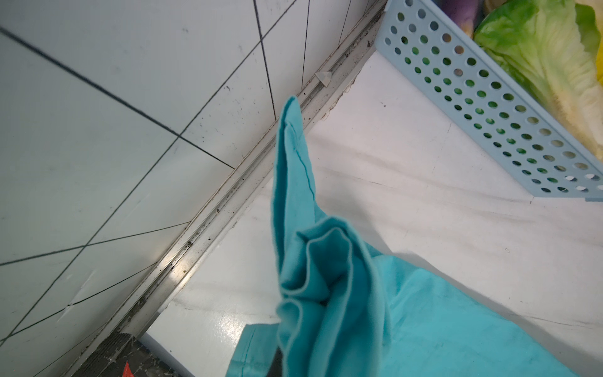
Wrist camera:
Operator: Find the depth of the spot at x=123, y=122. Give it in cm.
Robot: 9.9 cm.
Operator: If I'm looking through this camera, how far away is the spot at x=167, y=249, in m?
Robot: 0.261 m.
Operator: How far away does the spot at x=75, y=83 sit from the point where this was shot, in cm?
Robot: 7.4 cm.
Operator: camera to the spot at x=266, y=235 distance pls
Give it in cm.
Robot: 22.8 cm.
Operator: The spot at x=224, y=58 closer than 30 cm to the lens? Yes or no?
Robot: Yes.
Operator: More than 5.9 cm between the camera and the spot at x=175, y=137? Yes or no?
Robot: Yes.
